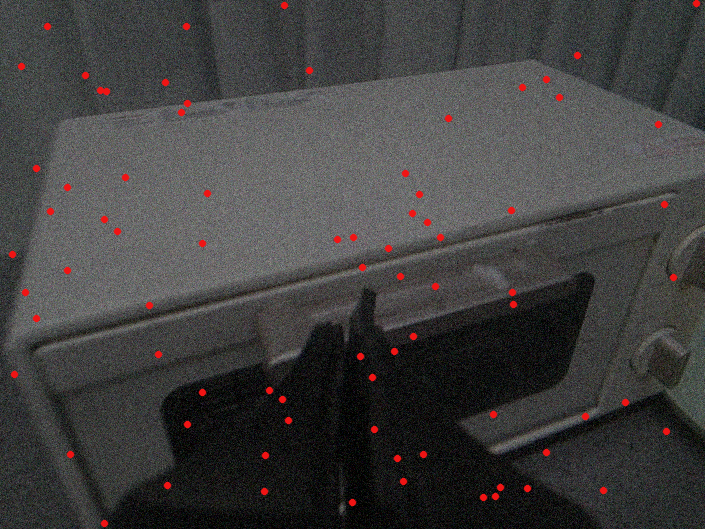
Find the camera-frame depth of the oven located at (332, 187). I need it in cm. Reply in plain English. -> The distance between the lens and the oven located at (332, 187) is 26.2 cm.
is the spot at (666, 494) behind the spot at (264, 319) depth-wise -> Yes.
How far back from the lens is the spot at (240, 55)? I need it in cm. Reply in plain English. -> The camera is separated from the spot at (240, 55) by 53.6 cm.
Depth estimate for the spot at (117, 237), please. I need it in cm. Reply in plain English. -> The spot at (117, 237) sits 22.8 cm from the camera.
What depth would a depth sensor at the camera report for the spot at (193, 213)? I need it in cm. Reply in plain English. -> The range from the camera to the spot at (193, 213) is 24.4 cm.
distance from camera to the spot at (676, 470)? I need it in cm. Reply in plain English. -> The depth of the spot at (676, 470) is 35.4 cm.
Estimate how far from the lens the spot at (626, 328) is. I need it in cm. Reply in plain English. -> The distance from the camera to the spot at (626, 328) is 32.7 cm.
